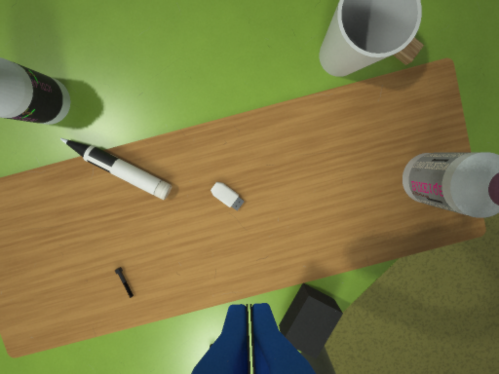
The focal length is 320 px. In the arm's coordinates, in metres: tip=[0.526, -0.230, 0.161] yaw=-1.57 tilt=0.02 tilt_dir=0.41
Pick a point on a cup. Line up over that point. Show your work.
Cup: at (367, 33)
Spot straight below the gripper: (246, 216)
Gap right in the picture ≈ 0.131 m
Gap up in the picture ≈ 0.191 m
Picture right, in the arm's axes = (cos(yaw), sin(yaw)) = (cos(-1.57), sin(-1.57)) = (0.001, -1.000)
Picture up, in the arm's axes = (-sin(yaw), cos(yaw)) = (1.000, 0.001)
Move = gap right · picture right + gap up · picture up = 0.131 · (0.001, -1.000) + 0.191 · (1.000, 0.001) = (0.191, -0.131) m
New position = tip + move = (0.526, -0.230) + (0.191, -0.131) = (0.717, -0.361) m
Length of the move = √(0.191² + (-0.131)²) = 0.232 m
Lined up to begin with (within 0.02 m)? 0.232 ≥ 0.02, so no
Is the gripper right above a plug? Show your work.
Plug: at (227, 196)
Spot straight below the gripper: (246, 216)
Gap right in the picture ≈ -0.021 m
Gap up in the picture ≈ 0.026 m
Picture right, in the arm's axes = (cos(yaw), sin(yaw)) = (cos(-1.57), sin(-1.57)) = (0.001, -1.000)
Picture up, in the arm's axes = (-sin(yaw), cos(yaw)) = (1.000, 0.001)
Move = gap right · picture right + gap up · picture up = -0.021 · (0.001, -1.000) + 0.026 · (1.000, 0.001) = (0.026, 0.021) m
New position = tip + move = (0.526, -0.230) + (0.026, 0.021) = (0.552, -0.209) m
Length of the move = √(0.026² + 0.021²) = 0.033 m
Lined up (within 0.02 m)? 0.033 ≥ 0.02, so no
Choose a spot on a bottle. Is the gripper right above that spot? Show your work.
Bottle: at (455, 181)
Spot straight below the gripper: (246, 216)
Gap right in the picture ≈ 0.184 m
Gap up in the picture ≈ 0.042 m
Picture right, in the arm's axes = (cos(yaw), sin(yaw)) = (cos(-1.57), sin(-1.57)) = (0.001, -1.000)
Picture up, in the arm's axes = (-sin(yaw), cos(yaw)) = (1.000, 0.001)
Move = gap right · picture right + gap up · picture up = 0.184 · (0.001, -1.000) + 0.042 · (1.000, 0.001) = (0.042, -0.184) m
New position = tip + move = (0.526, -0.230) + (0.042, -0.184) = (0.568, -0.414) m
Length of the move = √(0.042² + (-0.184)²) = 0.189 m
Lined up (within 0.02 m)? 0.189 ≥ 0.02, so no
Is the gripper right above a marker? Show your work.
Marker: at (121, 168)
Spot straight below the gripper: (246, 216)
Gap right in the picture ≈ -0.134 m
Gap up in the picture ≈ 0.061 m
Picture right, in the arm's axes = (cos(yaw), sin(yaw)) = (cos(-1.57), sin(-1.57)) = (0.001, -1.000)
Picture up, in the arm's axes = (-sin(yaw), cos(yaw)) = (1.000, 0.001)
Move = gap right · picture right + gap up · picture up = -0.134 · (0.001, -1.000) + 0.061 · (1.000, 0.001) = (0.061, 0.134) m
New position = tip + move = (0.526, -0.230) + (0.061, 0.134) = (0.587, -0.096) m
Length of the move = √(0.061² + 0.134²) = 0.147 m
Lined up (within 0.02 m)? 0.147 ≥ 0.02, so no
